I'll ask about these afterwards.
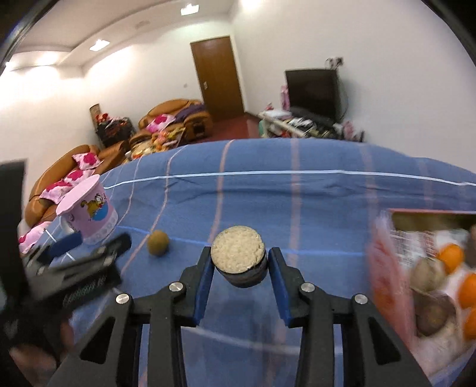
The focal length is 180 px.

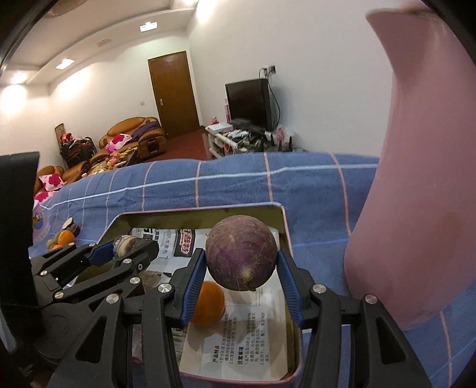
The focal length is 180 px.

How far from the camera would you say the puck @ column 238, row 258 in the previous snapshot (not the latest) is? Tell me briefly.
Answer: 0.102 m, roughly.
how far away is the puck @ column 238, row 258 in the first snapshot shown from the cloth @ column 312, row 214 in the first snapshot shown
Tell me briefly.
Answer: Looks like 0.118 m.
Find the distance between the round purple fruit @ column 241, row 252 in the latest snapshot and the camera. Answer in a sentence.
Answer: It's roughly 0.096 m from the lens.
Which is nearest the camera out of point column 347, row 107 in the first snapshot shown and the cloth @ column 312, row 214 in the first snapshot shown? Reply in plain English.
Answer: Looks like the cloth @ column 312, row 214 in the first snapshot shown.
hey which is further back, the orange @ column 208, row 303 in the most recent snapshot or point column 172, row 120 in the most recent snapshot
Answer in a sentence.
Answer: Point column 172, row 120 in the most recent snapshot is further away.
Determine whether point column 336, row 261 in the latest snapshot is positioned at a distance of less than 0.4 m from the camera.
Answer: yes
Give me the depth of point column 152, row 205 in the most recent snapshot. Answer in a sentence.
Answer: That's 0.236 m.
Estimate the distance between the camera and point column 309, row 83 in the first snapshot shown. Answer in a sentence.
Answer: It's roughly 1.255 m from the lens.
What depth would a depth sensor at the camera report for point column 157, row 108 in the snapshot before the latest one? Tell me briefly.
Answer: 3.085 m or so.
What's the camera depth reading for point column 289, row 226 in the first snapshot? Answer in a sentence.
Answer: It's roughly 0.193 m from the lens.
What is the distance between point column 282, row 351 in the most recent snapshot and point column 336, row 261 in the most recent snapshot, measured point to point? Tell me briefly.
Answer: Somewhere around 0.104 m.
